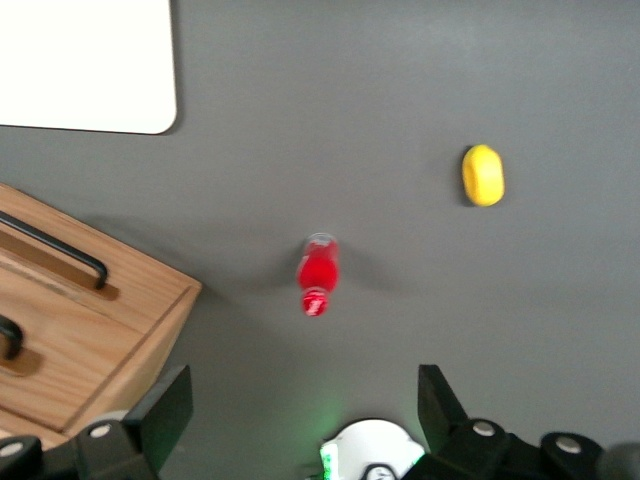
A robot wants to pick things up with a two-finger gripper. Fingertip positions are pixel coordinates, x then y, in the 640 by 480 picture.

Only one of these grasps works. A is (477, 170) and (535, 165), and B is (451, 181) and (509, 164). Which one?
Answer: B

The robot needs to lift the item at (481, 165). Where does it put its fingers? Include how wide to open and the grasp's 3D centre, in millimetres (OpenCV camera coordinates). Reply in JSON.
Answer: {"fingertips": [[451, 177], [508, 174]], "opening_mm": 80, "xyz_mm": [217, -90, 536]}

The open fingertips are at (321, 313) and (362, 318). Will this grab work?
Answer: No

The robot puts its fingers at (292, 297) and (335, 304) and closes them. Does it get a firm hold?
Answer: Yes

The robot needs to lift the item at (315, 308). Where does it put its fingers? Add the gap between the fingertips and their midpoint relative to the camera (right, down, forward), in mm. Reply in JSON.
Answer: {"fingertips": [[294, 293], [336, 294]], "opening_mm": 49, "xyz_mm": [-11, 62, 449]}

